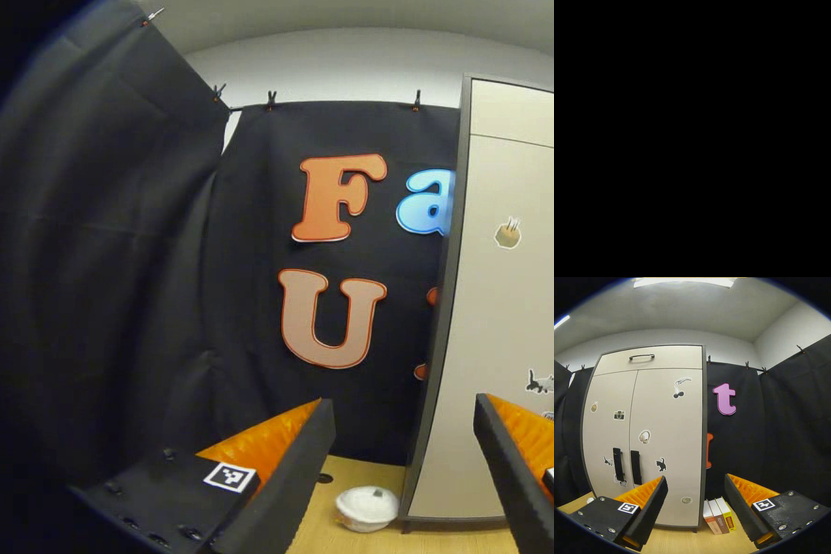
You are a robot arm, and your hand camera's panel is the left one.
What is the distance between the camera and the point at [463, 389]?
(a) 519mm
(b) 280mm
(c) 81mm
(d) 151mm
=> b
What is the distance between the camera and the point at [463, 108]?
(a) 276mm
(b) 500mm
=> a
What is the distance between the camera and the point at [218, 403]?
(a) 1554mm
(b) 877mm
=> b
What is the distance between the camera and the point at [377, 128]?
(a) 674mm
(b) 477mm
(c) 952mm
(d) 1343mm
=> a
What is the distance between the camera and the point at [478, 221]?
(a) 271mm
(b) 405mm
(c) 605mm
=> a
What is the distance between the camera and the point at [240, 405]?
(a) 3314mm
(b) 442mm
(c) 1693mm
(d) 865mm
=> d
